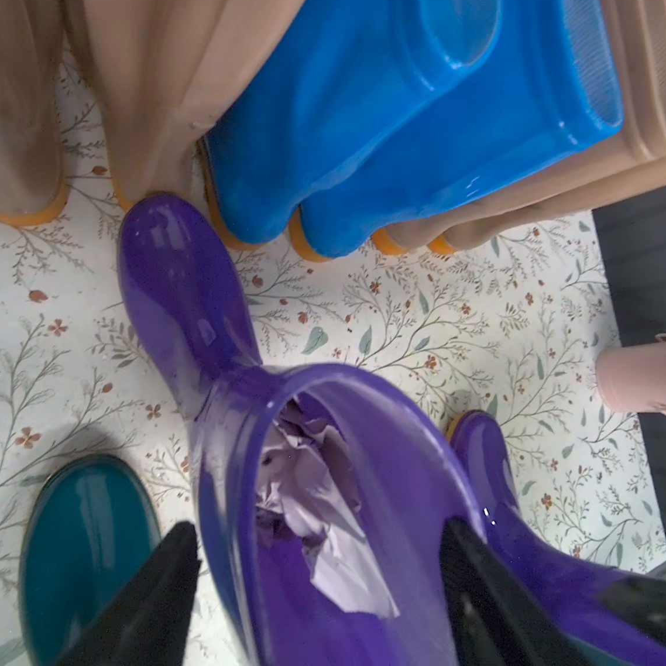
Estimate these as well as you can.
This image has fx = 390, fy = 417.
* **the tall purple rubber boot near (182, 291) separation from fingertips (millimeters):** 206
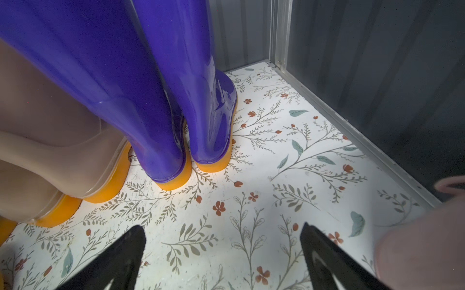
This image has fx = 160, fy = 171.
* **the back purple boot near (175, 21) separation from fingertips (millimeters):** 122
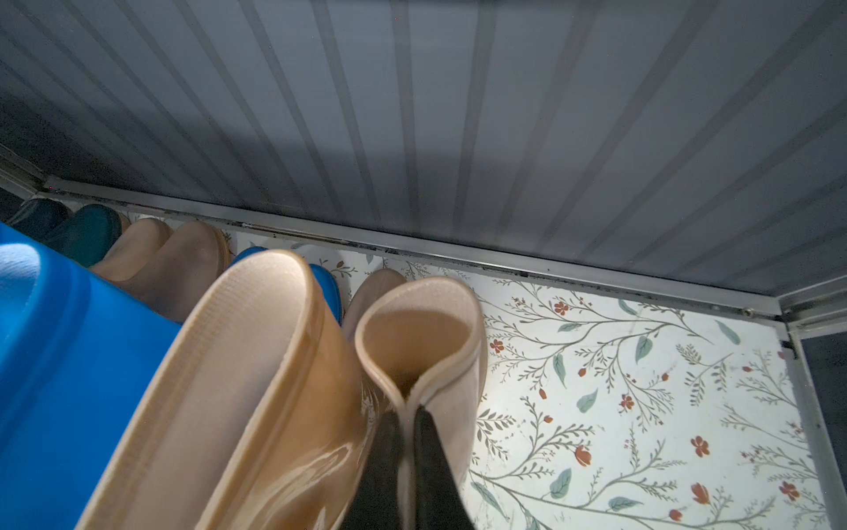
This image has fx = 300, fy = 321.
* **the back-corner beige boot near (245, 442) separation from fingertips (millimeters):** 49
